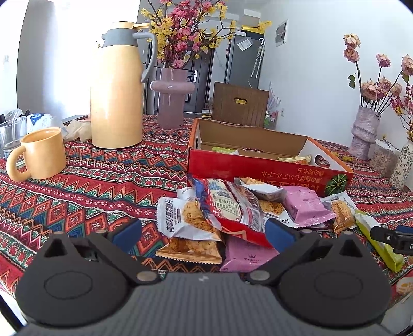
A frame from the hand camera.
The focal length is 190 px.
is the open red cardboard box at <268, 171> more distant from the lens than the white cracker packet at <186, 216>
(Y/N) Y
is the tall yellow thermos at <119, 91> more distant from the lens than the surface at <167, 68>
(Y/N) N
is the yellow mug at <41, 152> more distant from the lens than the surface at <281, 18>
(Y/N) N
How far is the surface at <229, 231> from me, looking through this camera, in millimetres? 167 mm
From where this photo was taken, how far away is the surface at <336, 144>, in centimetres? 81.3 cm
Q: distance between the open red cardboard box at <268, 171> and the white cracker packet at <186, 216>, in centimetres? 16.0 cm
